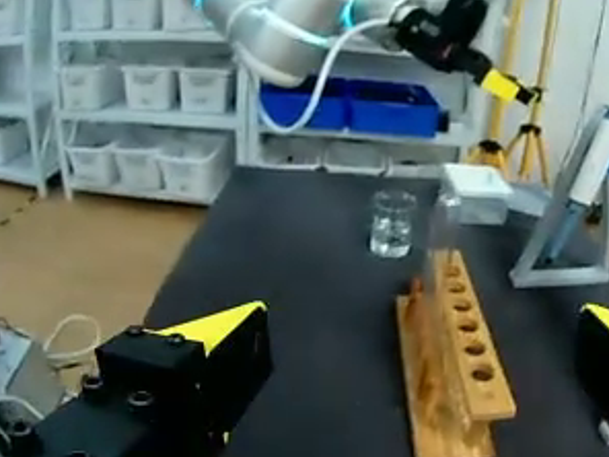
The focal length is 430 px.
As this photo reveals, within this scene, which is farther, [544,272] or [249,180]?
[249,180]

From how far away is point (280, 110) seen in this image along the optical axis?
195.5 centimetres

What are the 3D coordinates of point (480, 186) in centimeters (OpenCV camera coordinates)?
(30.4, -7.0, 70.7)

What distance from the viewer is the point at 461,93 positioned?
235.8cm

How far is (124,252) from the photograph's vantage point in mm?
1993

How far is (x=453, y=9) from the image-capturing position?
46.6 centimetres

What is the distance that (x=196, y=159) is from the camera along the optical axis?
2.218 m

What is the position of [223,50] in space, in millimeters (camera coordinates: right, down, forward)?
(-518, -1001, 2373)

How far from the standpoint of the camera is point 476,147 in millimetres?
1893

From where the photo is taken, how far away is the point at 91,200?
2.409 meters

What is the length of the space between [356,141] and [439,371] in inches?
79.46

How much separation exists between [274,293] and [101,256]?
1.681m

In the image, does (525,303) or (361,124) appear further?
(361,124)

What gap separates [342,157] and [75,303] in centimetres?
155.7

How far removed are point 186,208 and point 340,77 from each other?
1166 millimetres

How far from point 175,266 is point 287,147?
1832 mm

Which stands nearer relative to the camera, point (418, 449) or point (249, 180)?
point (418, 449)

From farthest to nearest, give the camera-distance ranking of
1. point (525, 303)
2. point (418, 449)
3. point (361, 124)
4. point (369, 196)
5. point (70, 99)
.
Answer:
point (70, 99)
point (361, 124)
point (369, 196)
point (525, 303)
point (418, 449)

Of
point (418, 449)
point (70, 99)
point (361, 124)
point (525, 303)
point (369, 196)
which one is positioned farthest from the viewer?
point (70, 99)

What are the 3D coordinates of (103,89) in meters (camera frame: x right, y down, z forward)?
(-1.164, -0.694, 2.163)

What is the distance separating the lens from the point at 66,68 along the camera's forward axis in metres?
2.003

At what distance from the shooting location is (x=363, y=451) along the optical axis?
349mm

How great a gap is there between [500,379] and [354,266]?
32.5 cm
